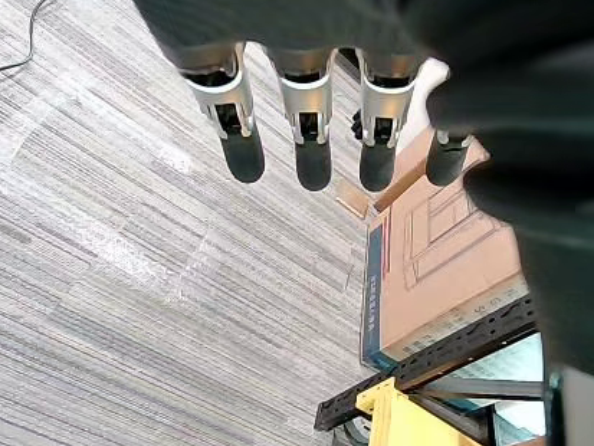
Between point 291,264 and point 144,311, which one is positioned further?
point 291,264

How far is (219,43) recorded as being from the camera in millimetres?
92

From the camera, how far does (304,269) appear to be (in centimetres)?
99.5

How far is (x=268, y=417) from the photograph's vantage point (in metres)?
0.732

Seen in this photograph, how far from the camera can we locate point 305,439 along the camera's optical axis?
29.36 inches

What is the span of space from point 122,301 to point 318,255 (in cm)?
46.4

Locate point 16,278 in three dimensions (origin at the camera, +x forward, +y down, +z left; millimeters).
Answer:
(661, 81, 390)

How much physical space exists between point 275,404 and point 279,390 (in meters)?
0.028

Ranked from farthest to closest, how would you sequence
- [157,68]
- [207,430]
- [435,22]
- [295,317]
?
[157,68], [295,317], [207,430], [435,22]

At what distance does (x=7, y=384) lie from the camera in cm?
57.3

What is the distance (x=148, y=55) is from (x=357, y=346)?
853mm

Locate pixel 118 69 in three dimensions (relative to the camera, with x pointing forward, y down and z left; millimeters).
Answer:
(1044, -335, 388)

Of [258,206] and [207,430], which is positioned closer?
[207,430]

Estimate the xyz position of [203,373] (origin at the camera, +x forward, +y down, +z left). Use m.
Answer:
(0.717, 0.248, 0.152)

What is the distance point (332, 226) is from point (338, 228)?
1.8 cm

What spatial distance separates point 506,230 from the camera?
0.750m

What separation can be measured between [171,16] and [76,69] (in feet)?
3.355

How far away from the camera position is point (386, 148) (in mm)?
169

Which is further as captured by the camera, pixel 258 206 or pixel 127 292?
pixel 258 206

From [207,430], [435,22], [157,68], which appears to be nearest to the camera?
[435,22]

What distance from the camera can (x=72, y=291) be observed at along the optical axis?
69.2cm

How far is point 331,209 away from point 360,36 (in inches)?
43.51

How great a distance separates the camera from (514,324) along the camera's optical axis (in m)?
0.518
